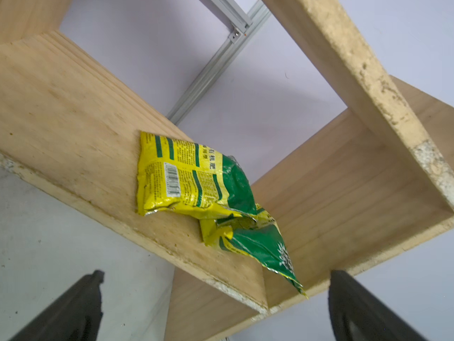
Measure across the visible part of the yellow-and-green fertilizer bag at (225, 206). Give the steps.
Actual size: about 9.2 cm
Opposite edges: (207, 245), (243, 171)
Size in the image = sqrt((243 - 207)^2 + (245 - 171)^2) = 82 px
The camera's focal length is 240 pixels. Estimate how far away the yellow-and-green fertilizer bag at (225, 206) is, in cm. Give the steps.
Distance from the camera = focal length * actual size / size in the image = 240 * 9.2 / 82 = 26.9 cm
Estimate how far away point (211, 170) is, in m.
0.289
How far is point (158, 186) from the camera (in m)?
0.232
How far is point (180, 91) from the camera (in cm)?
63.0
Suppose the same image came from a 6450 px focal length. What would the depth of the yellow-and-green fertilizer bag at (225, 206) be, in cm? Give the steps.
Distance from the camera = focal length * actual size / size in the image = 6450 * 9.2 / 82 = 723.7 cm
